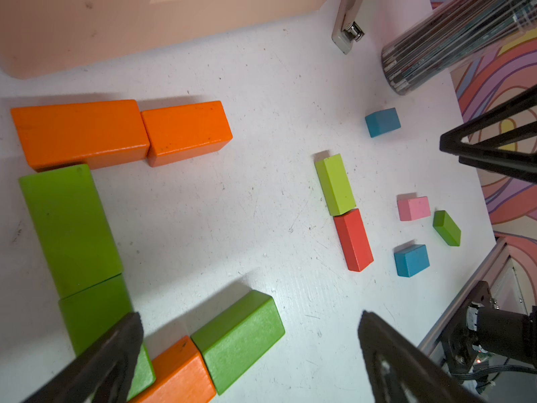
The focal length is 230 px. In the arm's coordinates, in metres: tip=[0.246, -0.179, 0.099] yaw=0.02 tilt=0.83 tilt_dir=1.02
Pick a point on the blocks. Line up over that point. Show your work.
Blocks: pixel (78, 133)
Spot straight below the gripper: (190, 292)
Gap right in the image ~ -0.074 m
Gap up in the image ~ 0.087 m
Image right, in the arm's axes = (cos(yaw), sin(yaw)) = (cos(0.02), sin(0.02)) = (1.000, 0.020)
Image up, in the arm's axes = (-sin(yaw), cos(yaw)) = (-0.020, 1.000)
Move = gap right * image right + gap up * image up = -0.074 * (1.000, 0.020) + 0.087 * (-0.020, 1.000) = (-0.076, 0.086) m
Goal = tip + move = (0.246, -0.179) + (-0.076, 0.086) = (0.170, -0.093) m
Length of the move = sqrt((-0.076)**2 + 0.086**2) = 0.115 m
Lined up before moving (within 0.02 m)? 0.115 >= 0.02, so no
